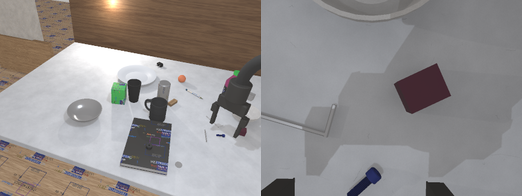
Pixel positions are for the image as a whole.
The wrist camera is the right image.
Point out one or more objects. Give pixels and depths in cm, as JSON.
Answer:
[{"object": "bolt", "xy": [364, 183], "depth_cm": 15.7}, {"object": "hex key", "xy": [293, 124], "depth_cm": 15.6}, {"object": "block", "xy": [422, 89], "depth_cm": 14.5}]

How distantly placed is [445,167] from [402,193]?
0.04 m

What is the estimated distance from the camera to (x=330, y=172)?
0.16 m

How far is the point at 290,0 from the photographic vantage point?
160 millimetres

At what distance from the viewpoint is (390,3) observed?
16.0cm

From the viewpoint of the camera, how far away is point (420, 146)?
6.71 inches

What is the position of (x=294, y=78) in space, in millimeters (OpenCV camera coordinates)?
(-83, -17, 160)

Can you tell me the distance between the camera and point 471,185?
0.17 meters

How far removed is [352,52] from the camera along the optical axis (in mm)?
165

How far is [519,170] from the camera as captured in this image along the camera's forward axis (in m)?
0.18

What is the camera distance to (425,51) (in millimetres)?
171

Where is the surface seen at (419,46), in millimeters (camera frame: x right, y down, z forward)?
(24, -44, 170)
